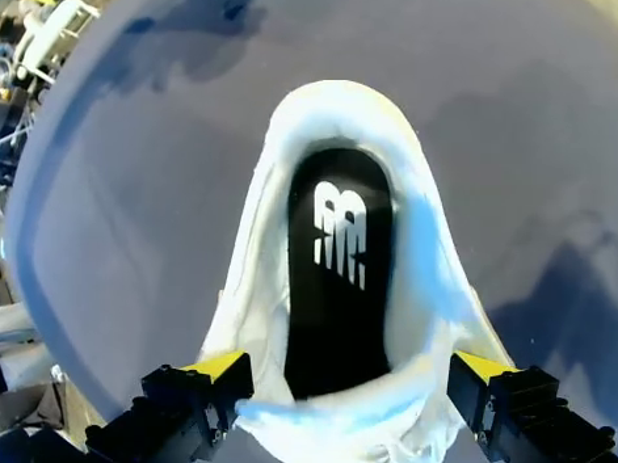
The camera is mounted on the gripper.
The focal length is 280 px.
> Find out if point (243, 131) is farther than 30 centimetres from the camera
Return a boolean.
False
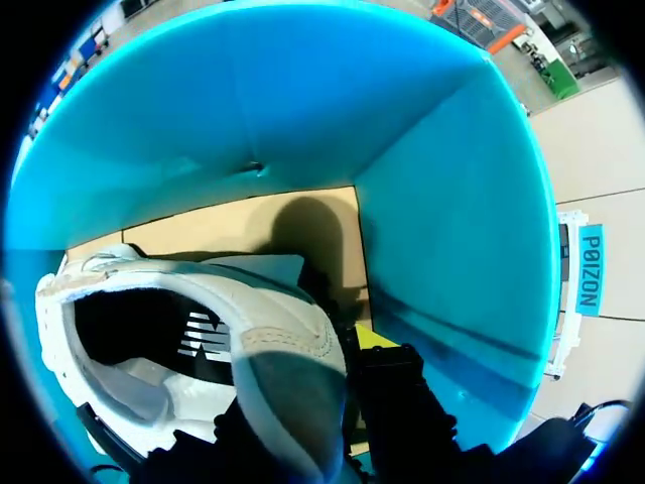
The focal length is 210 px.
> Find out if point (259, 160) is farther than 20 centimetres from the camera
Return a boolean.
False
